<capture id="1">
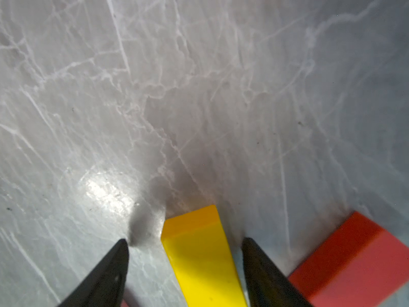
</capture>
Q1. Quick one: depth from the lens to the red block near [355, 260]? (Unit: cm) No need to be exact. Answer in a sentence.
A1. From where the picture was taken, the red block near [355, 260] is about 9 centimeters away.

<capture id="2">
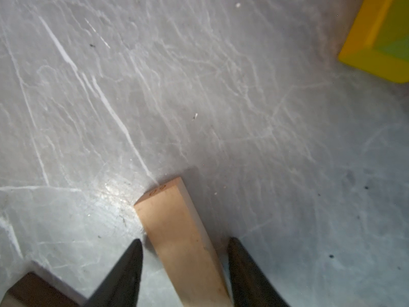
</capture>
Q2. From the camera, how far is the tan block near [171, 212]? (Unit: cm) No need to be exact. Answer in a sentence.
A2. The tan block near [171, 212] has a depth from the camera of 8 centimeters.

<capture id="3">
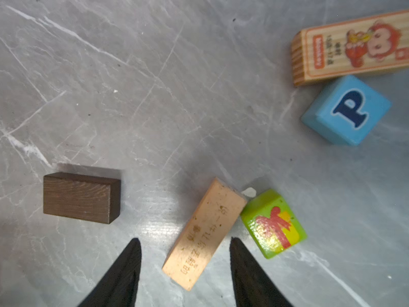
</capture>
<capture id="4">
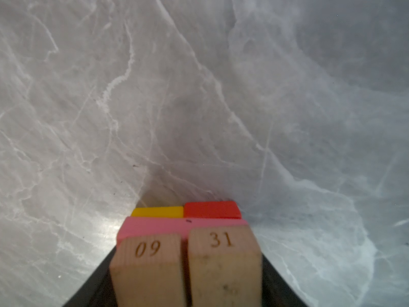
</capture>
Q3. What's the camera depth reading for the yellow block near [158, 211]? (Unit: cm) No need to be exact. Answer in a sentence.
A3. The distance from the camera to the yellow block near [158, 211] is 9 centimeters.

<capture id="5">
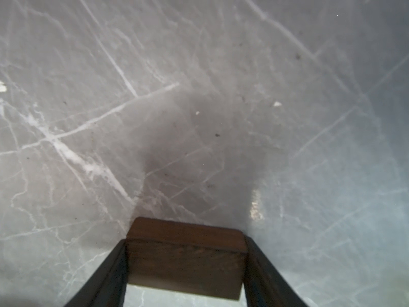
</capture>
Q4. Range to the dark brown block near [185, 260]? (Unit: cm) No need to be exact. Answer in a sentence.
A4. The dark brown block near [185, 260] sits 8 centimeters from the camera.

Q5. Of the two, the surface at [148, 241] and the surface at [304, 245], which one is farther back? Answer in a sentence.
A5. Measured from the camera, the farther of the surface at [148, 241] and the surface at [304, 245] is the surface at [304, 245].

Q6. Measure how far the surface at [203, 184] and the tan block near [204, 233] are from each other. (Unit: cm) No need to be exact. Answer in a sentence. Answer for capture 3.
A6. Between the surface at [203, 184] and the tan block near [204, 233], the distance is 3 centimeters.

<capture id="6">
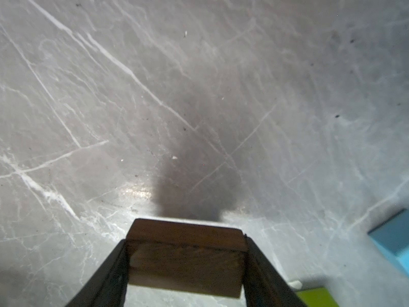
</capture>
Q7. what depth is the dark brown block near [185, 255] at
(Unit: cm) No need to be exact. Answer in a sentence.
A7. As far as I can tell, the dark brown block near [185, 255] is 8 centimeters from the camera.

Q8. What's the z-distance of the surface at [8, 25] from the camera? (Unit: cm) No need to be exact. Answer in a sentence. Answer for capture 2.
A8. From where the picture was taken, the surface at [8, 25] is about 8 centimeters away.

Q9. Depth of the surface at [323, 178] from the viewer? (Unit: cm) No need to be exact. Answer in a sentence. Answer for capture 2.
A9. The surface at [323, 178] sits 10 centimeters from the camera.

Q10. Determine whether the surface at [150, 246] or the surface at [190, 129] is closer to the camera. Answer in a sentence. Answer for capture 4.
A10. From the camera's viewpoint, the closer of the surface at [150, 246] and the surface at [190, 129] is the surface at [150, 246].

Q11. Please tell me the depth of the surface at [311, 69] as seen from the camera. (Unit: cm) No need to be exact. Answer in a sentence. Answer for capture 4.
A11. The camera sees the surface at [311, 69] at a depth of 9 centimeters.

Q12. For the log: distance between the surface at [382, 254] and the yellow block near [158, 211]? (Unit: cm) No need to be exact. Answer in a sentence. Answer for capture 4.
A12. The distance separating the surface at [382, 254] and the yellow block near [158, 211] is roughly 14 centimeters.

